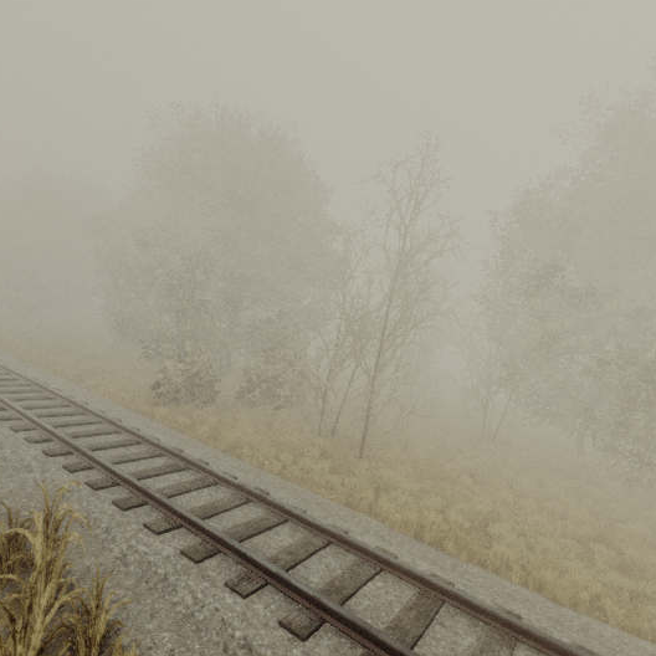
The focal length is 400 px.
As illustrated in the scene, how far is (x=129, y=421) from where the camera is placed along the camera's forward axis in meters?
12.1

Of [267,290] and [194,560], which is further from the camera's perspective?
[267,290]

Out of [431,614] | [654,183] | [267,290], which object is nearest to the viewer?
[431,614]

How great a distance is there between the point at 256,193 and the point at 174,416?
45.5 ft

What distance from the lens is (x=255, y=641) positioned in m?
4.68

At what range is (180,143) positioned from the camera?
25.1 metres

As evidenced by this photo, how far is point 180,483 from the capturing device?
8.28m

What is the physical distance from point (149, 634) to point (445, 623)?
3.67 metres

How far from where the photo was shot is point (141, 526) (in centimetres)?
666

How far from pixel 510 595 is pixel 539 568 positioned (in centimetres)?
168

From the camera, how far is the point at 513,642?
5024 millimetres

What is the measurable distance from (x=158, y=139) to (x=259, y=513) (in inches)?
1239

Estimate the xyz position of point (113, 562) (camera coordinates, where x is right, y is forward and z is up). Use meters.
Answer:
(-3.03, 5.93, -3.33)

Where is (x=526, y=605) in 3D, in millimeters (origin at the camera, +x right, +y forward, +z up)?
(3116, 6154, -4346)

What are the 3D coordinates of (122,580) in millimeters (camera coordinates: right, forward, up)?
(-2732, 5567, -3377)

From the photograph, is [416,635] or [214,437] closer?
[416,635]

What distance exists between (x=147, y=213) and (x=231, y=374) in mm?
19070

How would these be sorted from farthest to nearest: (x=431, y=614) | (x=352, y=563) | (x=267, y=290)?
(x=267, y=290) → (x=352, y=563) → (x=431, y=614)

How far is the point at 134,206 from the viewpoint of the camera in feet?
110

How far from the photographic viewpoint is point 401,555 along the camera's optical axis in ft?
22.4

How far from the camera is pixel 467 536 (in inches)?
310

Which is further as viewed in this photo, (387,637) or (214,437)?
(214,437)

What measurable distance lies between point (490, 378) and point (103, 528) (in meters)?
15.5
